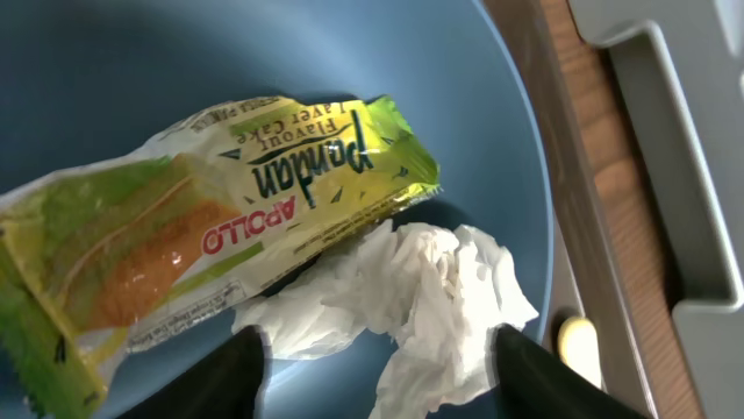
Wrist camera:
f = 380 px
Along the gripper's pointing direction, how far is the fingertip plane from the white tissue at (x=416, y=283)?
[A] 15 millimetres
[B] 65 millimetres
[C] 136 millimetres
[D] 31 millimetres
A
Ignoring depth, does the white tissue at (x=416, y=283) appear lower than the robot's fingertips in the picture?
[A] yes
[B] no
B
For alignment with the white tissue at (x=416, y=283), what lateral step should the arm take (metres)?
0.013 metres right
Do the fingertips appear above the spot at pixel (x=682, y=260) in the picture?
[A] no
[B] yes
A
